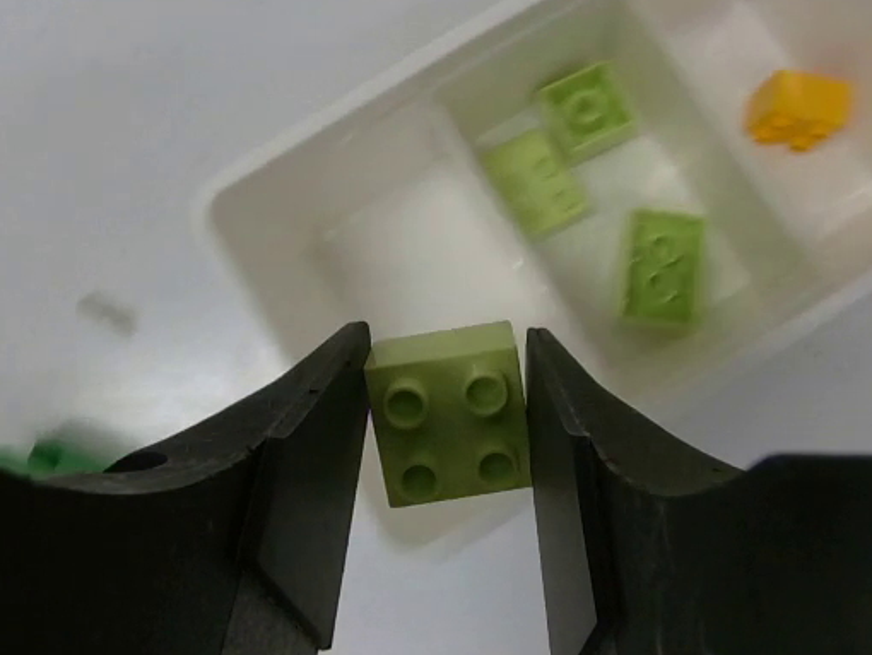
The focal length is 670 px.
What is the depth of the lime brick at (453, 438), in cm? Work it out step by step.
Real size ≈ 3.4 cm
Opposite edges: (435, 332), (463, 497)
Size in pixels = sqrt((463 - 435)^2 + (497 - 332)^2) = 167 px
Depth = focal length * real size / size in pixels = 670 * 3.4 / 167 = 13.6 cm
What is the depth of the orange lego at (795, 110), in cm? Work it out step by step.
Real size ≈ 4.1 cm
Opposite edges: (749, 101), (846, 120)
Size in pixels = sqrt((846 - 749)^2 + (120 - 101)^2) = 99 px
Depth = focal length * real size / size in pixels = 670 * 4.1 / 99 = 27.7 cm
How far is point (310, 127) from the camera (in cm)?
22.2
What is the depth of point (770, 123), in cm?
28.6
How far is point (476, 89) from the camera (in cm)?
26.0
